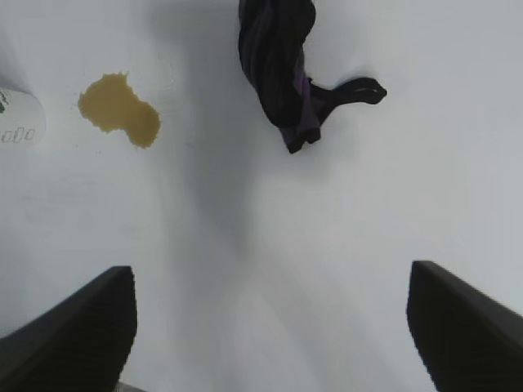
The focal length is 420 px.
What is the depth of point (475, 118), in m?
0.298
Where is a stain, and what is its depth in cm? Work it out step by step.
Position in the image: (109, 104)
Endpoints: (94, 82), (147, 147)
Size in the image = √((147 − 94)² + (147 − 82)²) = 84 px
Real size ≈ 8.6 cm
Depth = focal length × real size ÷ size in the image = 420 × 8.6 ÷ 84 = 43.0 cm
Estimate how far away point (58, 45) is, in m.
0.424
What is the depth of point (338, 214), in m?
0.339
